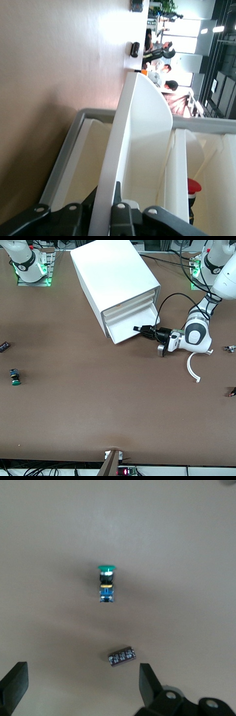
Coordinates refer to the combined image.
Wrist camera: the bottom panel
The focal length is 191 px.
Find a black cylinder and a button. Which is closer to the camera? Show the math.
Black cylinder: pixel (121, 656), depth ≈ 45.7 cm
Button: pixel (106, 584), depth ≈ 41.0 cm
Depths: 41.0 < 45.7
Closer: button
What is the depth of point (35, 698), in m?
0.538
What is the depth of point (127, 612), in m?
0.454
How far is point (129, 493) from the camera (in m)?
0.392
